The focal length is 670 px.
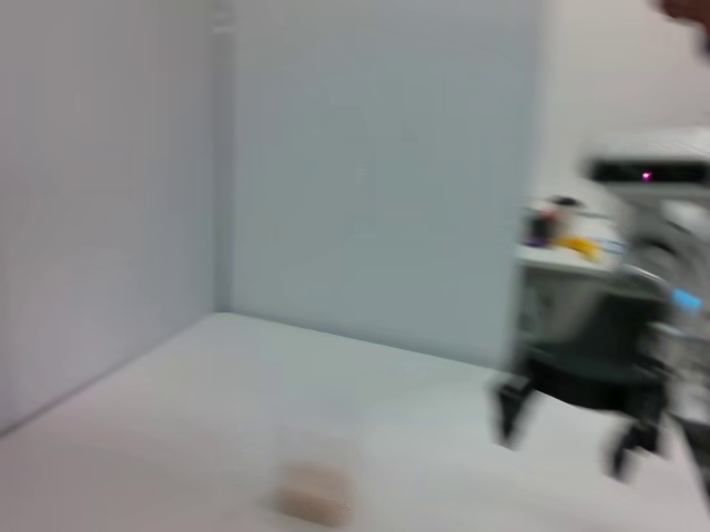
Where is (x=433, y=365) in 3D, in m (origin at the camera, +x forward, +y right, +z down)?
(0.858, 0.109, 0.123)

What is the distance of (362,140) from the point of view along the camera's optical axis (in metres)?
0.86

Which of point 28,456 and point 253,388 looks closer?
point 28,456

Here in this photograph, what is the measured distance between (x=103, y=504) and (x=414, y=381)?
391mm

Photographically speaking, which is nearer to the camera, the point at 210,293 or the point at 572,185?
the point at 210,293

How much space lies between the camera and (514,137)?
2.635 ft

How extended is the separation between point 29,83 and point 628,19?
239.2 centimetres

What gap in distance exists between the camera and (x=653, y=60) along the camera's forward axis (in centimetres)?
246.5

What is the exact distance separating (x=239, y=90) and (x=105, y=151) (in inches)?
10.44

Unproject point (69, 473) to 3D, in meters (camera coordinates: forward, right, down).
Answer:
(0.551, -0.225, 0.166)

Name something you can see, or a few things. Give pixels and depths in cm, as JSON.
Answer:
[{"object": "cup", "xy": [316, 488], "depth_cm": 51.7}]

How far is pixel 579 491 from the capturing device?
0.61 metres

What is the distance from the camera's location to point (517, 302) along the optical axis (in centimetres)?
84.9

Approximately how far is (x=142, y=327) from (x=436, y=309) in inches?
14.47

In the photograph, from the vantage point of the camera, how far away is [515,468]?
25.09 inches

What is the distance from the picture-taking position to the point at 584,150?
2.58 m

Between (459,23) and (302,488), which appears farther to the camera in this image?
(459,23)

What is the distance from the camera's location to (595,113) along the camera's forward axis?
2.55 meters
